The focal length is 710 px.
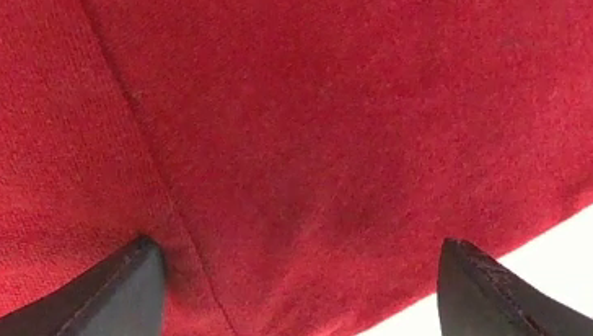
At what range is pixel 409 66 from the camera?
0.443 ft

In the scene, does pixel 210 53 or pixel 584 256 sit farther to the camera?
pixel 584 256

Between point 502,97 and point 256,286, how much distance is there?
64 millimetres

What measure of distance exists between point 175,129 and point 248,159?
1.5 centimetres

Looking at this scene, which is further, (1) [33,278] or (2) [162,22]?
(1) [33,278]

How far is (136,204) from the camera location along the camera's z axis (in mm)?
135

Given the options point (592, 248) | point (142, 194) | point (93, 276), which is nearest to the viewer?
point (93, 276)

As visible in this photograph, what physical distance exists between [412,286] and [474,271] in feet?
0.19

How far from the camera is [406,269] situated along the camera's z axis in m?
0.17

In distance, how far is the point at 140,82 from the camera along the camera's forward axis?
12.3cm

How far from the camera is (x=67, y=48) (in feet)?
0.39

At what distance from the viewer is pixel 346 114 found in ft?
0.45

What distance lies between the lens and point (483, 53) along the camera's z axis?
0.14 m

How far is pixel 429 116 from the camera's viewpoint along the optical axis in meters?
0.14

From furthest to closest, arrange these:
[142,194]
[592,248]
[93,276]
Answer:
[592,248], [142,194], [93,276]

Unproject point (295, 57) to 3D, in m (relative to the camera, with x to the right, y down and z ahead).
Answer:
(0.000, -0.020, 0.129)

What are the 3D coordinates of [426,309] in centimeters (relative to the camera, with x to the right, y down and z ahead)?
(3.5, 3.8, 19.1)

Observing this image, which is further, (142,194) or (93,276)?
(142,194)

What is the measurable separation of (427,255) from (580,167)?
0.04 meters

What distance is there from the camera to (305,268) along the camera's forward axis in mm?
154

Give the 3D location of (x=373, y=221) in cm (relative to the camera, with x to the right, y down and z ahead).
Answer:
(1.7, 1.1, 15.2)

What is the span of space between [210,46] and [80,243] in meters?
0.05

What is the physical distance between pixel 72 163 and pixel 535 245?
0.12 metres
